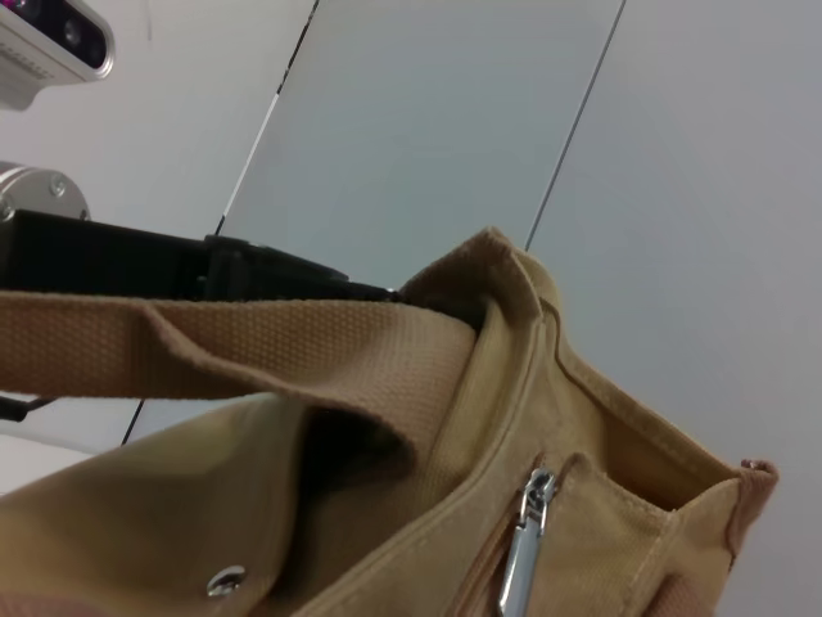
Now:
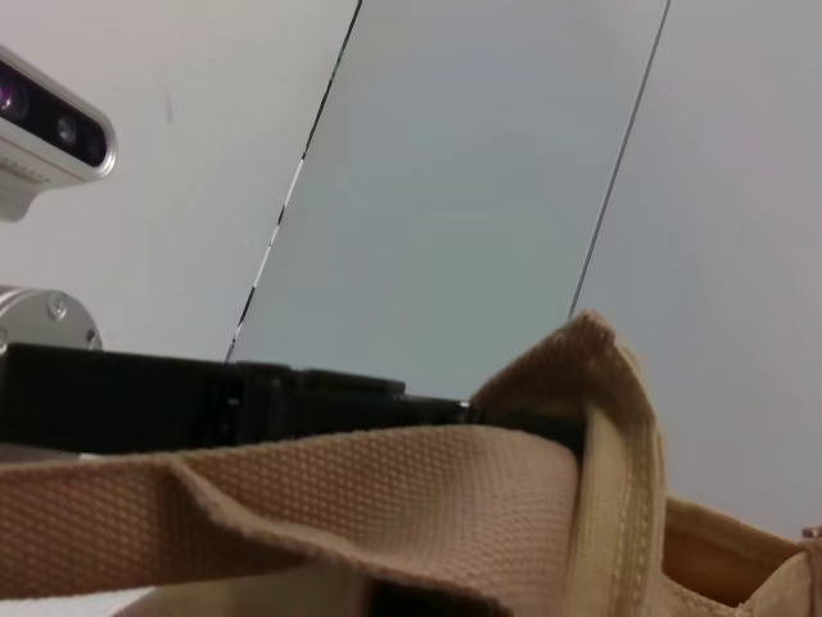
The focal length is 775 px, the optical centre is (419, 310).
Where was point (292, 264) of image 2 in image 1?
[263, 194]
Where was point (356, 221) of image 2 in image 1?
[328, 155]
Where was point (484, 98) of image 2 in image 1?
[459, 40]
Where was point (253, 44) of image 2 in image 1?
out of view
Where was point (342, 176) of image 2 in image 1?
[316, 110]
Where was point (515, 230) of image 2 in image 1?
[479, 172]
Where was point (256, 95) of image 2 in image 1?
[234, 23]
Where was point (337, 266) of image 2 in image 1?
[307, 199]
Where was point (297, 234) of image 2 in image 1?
[270, 165]
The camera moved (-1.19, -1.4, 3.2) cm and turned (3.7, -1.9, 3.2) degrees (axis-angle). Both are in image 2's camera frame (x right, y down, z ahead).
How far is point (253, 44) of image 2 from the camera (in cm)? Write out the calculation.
Same point in image 1: out of view, so can't triangulate
Depth ~ 85.2 cm
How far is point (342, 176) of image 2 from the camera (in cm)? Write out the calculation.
Same point in image 1: (316, 110)
Lens distortion: small
Without the rotation = (316, 110) rotated by (-3.7, 1.9, -3.2) degrees = (334, 168)
Parallax in x = 334 - 342 = -8 px, too small to triangulate
Depth ~ 85.2 cm
